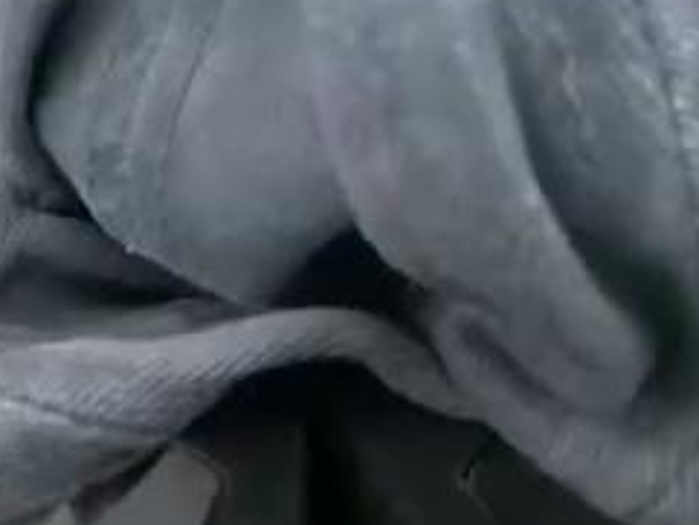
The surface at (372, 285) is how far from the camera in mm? 91
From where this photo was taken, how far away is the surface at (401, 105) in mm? 75
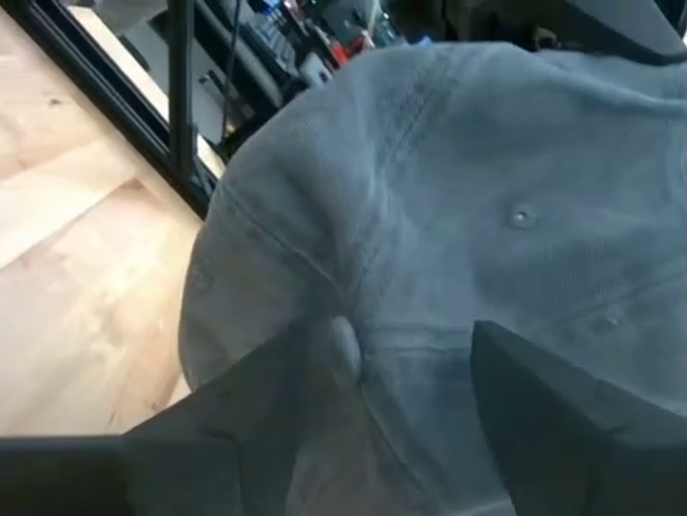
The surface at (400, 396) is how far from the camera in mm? 99
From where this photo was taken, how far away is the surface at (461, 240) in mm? 116
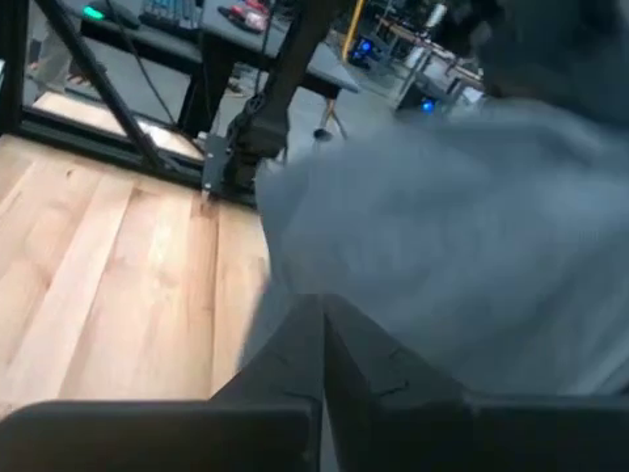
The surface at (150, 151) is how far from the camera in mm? 658
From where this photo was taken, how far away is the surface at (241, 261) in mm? 613
